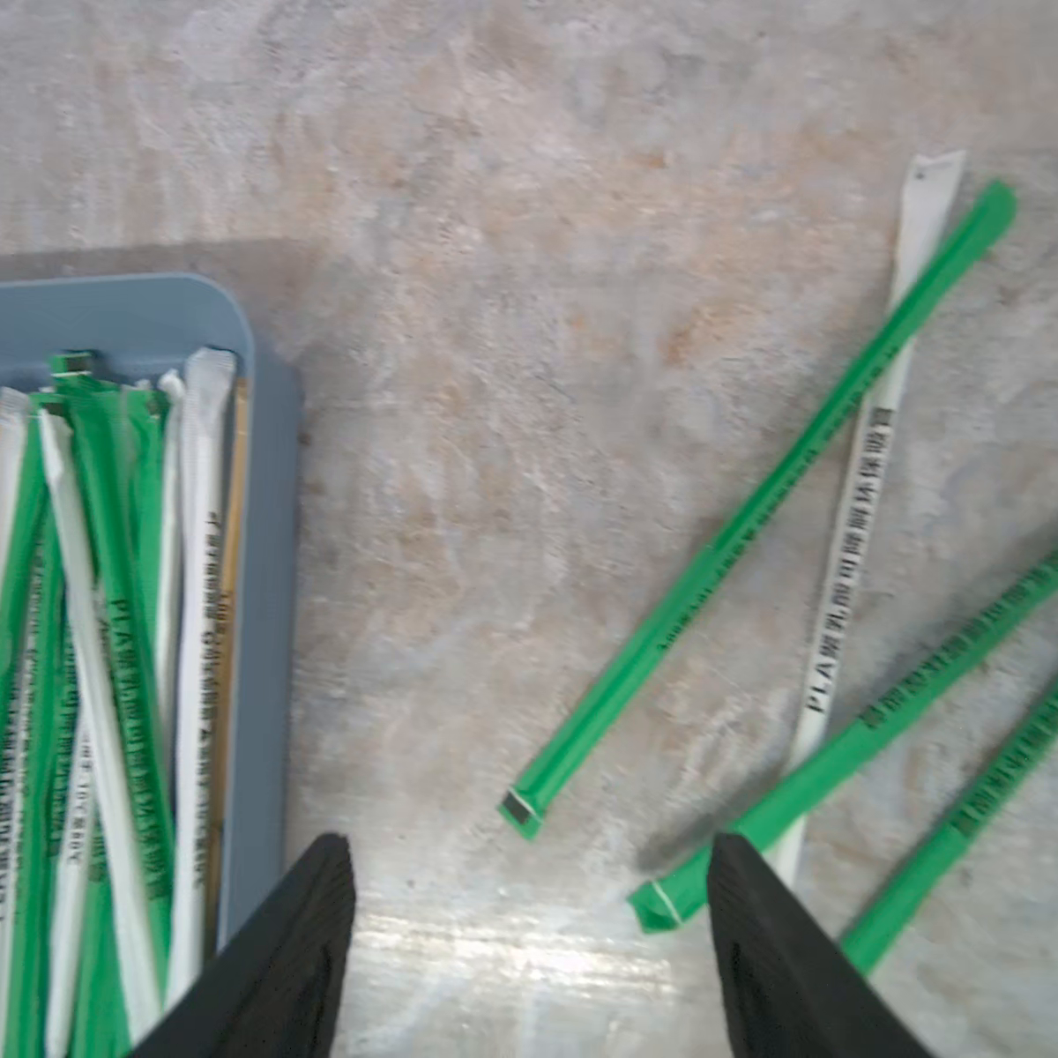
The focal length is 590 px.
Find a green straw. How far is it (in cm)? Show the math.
Pixel: (528, 799)
Opposite edges: (512, 824), (1007, 188)
Apparent size = sqrt((1007 - 512)**2 + (824 - 188)**2) = 806 px
Physical size ~ 24.2 cm
Distance from the camera = focal length * physical size / apparent size = 590 * 24.2 / 806 = 17.7 cm
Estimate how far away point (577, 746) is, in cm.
18.8
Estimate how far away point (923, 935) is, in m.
0.176
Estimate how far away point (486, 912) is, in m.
0.192
